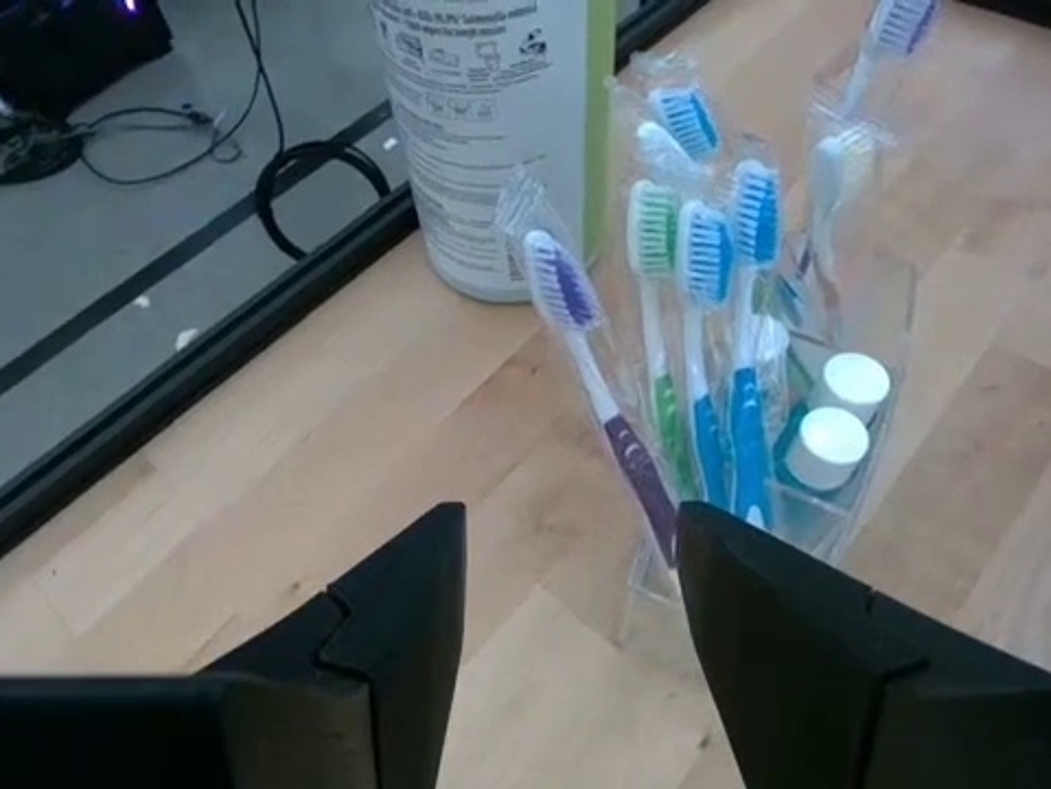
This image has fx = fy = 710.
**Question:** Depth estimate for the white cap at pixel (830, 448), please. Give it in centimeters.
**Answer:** approximately 23.4 cm

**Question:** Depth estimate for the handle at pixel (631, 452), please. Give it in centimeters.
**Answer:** approximately 23.1 cm

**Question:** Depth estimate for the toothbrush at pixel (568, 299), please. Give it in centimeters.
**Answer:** approximately 20.2 cm

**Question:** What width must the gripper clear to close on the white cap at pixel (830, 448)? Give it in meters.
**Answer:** approximately 0.022 m

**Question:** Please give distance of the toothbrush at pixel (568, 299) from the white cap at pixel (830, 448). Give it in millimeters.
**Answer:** approximately 106 mm

